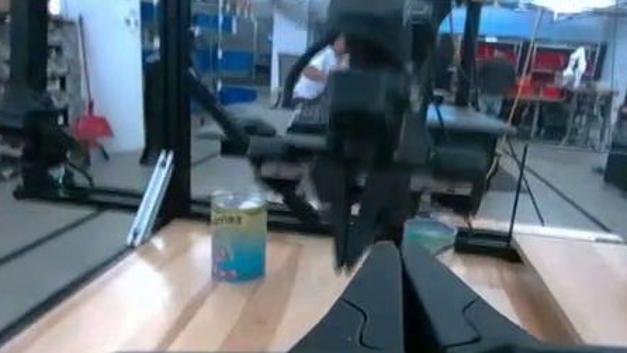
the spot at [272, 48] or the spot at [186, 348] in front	the spot at [186, 348]
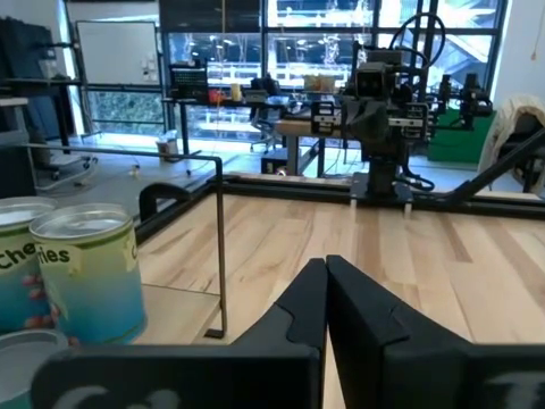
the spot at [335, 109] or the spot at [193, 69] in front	the spot at [335, 109]
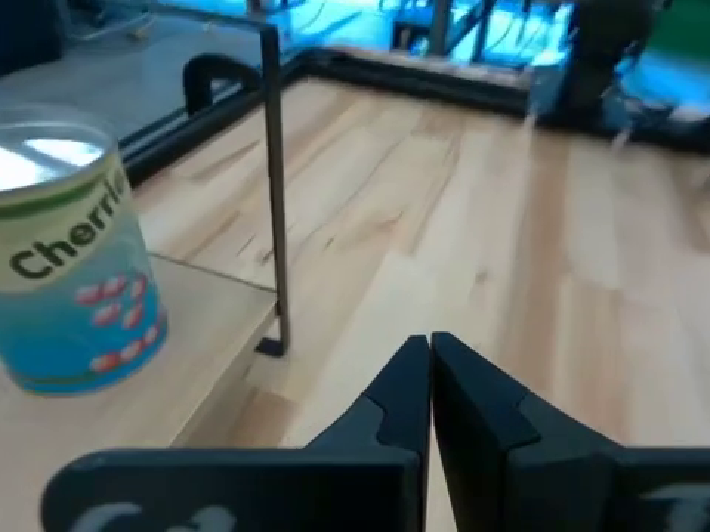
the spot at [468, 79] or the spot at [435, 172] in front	the spot at [435, 172]
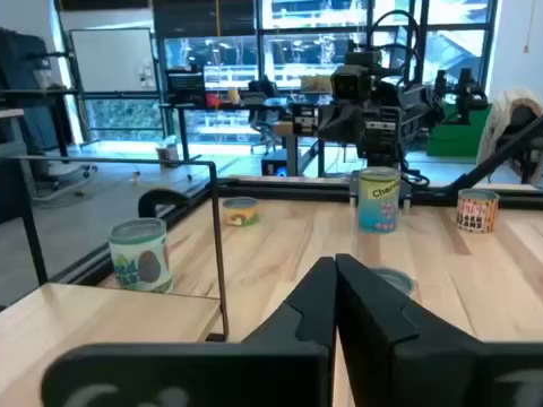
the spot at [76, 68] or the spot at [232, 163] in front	the spot at [232, 163]
